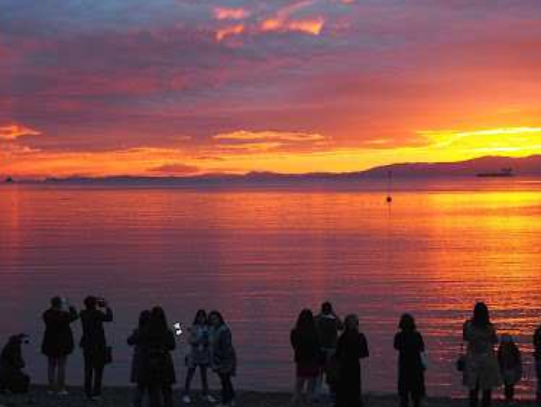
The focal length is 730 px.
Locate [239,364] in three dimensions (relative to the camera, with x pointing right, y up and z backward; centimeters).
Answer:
(-92, -479, -2210)

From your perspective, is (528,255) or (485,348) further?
(528,255)

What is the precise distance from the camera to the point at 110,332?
2735 centimetres

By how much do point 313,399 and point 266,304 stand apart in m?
18.2

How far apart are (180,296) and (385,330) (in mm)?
12877

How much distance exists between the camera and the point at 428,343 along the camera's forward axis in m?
24.3

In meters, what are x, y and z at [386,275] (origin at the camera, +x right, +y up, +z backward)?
(7.01, -4.35, -44.10)

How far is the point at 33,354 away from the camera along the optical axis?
76.4 ft

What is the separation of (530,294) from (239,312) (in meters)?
14.6

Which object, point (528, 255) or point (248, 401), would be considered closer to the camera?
point (248, 401)

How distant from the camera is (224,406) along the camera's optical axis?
48.1 feet

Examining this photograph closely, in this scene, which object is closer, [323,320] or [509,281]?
[323,320]

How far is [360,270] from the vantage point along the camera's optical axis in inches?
1857

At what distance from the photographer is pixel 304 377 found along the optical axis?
43.3ft

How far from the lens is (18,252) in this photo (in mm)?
59933

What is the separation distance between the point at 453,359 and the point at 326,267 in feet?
88.0

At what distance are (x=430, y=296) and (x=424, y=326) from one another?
8254 millimetres

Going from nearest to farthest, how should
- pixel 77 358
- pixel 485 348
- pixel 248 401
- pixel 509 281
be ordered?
pixel 485 348 < pixel 248 401 < pixel 77 358 < pixel 509 281

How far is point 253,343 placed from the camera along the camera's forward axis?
24995mm

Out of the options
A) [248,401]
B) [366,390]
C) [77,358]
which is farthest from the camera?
[77,358]

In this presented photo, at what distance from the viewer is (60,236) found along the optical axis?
76.0 m

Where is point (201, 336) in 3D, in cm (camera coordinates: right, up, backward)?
(-137, -267, -1483)

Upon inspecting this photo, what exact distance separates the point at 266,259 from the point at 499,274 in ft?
55.3
